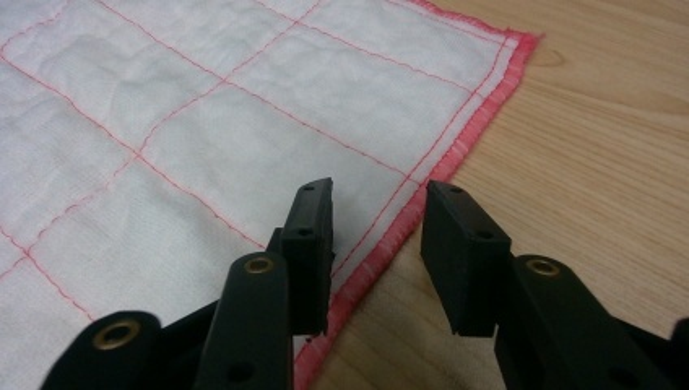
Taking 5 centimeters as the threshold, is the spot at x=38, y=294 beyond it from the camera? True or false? true
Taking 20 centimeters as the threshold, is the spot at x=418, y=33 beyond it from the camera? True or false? false
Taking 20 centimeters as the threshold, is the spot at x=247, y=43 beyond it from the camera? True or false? false
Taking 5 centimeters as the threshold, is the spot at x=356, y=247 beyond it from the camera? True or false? true
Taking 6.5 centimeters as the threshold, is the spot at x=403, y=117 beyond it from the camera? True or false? true
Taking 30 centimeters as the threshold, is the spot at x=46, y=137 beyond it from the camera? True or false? false
